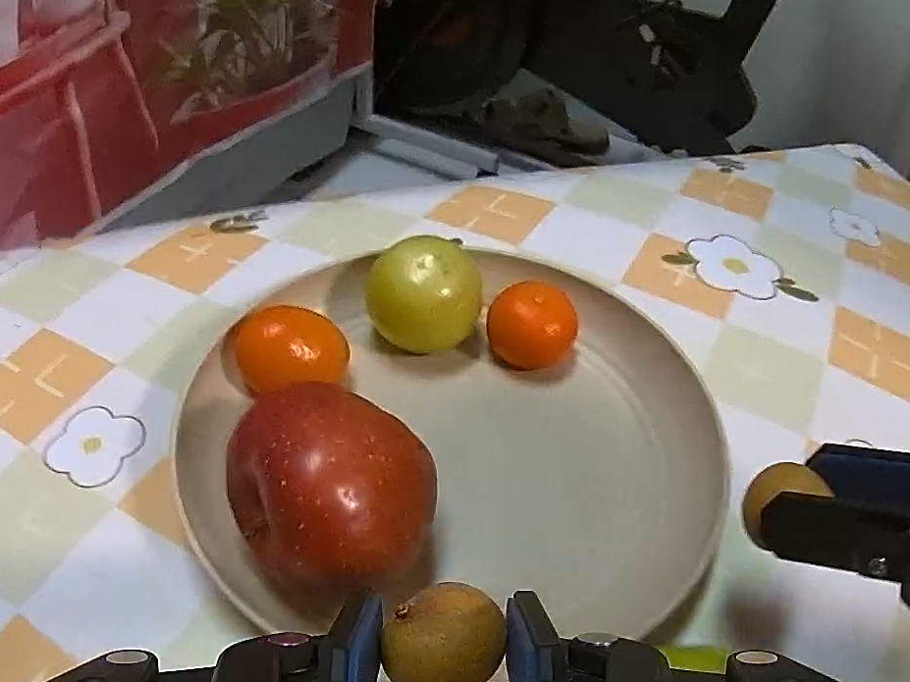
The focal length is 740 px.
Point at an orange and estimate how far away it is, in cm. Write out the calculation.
Location: (532, 321)
Edges: (486, 325), (577, 325)
Apparent size = 577 - 486 = 91 px
Actual size ≈ 3.7 cm
Depth = focal length * actual size / apparent size = 740 * 3.7 / 91 = 30.1 cm
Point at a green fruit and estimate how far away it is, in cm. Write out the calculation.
Location: (423, 286)
Edges: (365, 294), (481, 294)
Apparent size = 481 - 365 = 116 px
Actual size ≈ 4.6 cm
Depth = focal length * actual size / apparent size = 740 * 4.6 / 116 = 29.3 cm
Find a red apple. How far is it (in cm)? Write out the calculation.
Location: (331, 485)
Edges: (227, 487), (436, 487)
Apparent size = 436 - 227 = 209 px
Actual size ≈ 6.2 cm
Depth = focal length * actual size / apparent size = 740 * 6.2 / 209 = 22.0 cm
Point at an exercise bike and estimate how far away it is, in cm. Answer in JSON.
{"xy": [466, 12], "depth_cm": 112.5}
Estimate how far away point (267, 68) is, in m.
0.97
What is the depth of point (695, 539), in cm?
23.3
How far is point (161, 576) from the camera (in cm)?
23.9
